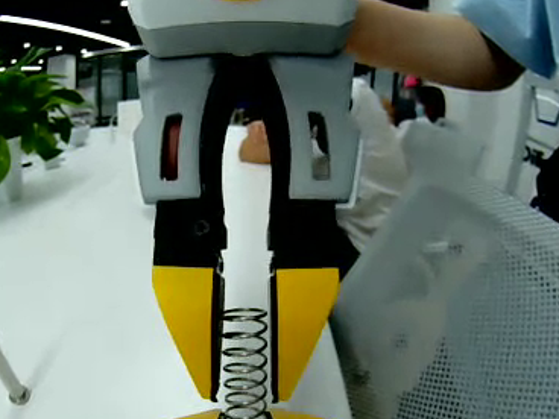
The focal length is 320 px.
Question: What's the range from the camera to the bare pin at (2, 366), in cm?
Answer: 12.4

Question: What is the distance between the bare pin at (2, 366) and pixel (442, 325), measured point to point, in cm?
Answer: 29.3

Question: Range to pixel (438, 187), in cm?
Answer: 24.2

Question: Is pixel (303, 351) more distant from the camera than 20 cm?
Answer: Nope.

